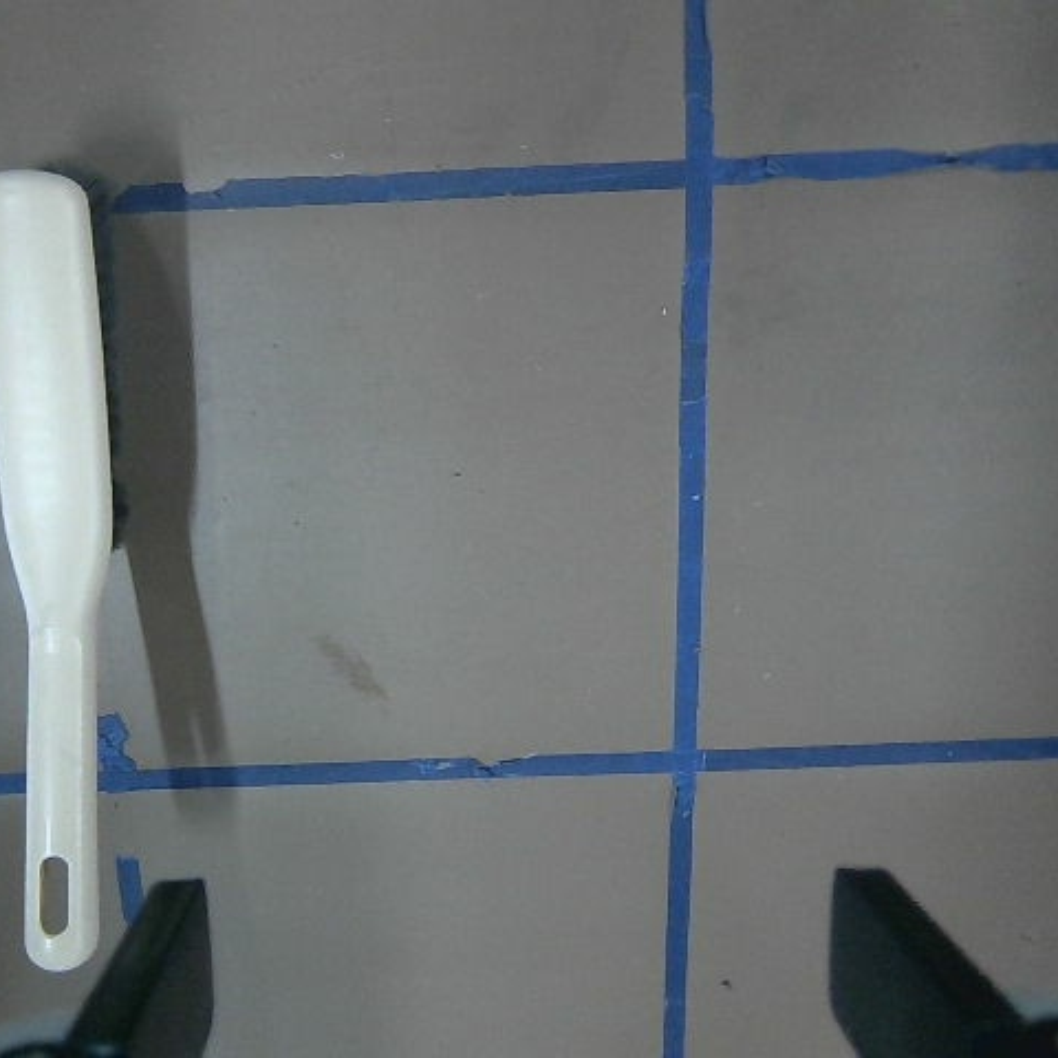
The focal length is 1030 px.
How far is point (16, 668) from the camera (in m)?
0.431
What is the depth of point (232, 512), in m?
0.413
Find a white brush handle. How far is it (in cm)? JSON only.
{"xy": [31, 243], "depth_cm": 33.4}
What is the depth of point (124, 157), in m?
0.377
